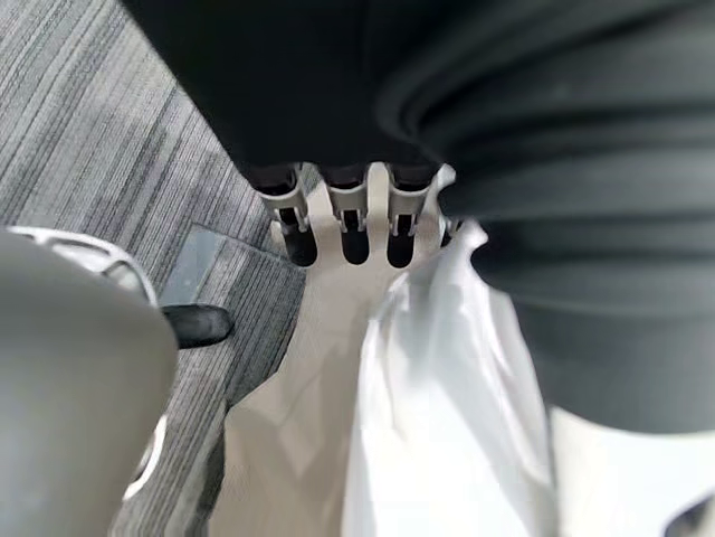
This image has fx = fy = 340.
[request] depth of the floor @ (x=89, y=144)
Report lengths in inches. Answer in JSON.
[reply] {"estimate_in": 19.3}
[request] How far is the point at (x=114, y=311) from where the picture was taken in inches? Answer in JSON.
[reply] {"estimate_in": 6.0}
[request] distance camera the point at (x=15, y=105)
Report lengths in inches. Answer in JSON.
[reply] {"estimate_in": 18.3}
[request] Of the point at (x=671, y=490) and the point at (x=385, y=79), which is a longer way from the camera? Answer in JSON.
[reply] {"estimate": "point at (x=671, y=490)"}
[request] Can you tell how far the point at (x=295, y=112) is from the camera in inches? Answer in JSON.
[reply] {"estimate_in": 3.0}
